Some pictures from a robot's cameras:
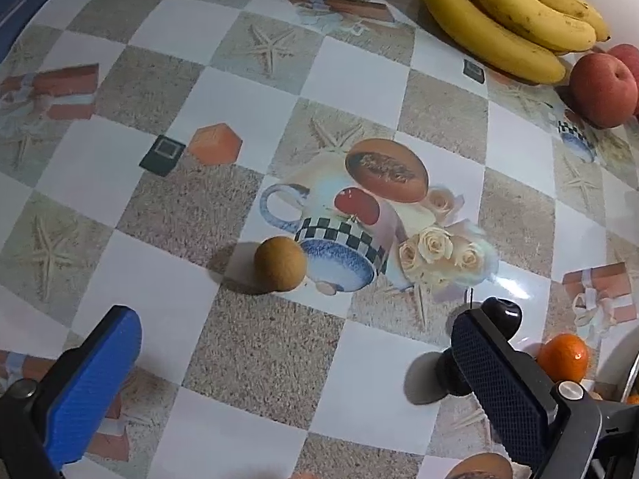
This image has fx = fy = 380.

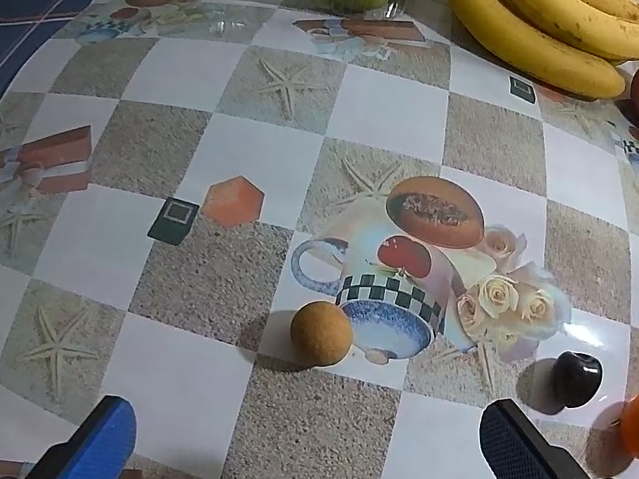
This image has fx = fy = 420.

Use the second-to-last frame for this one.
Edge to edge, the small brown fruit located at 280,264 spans 2.5 centimetres.
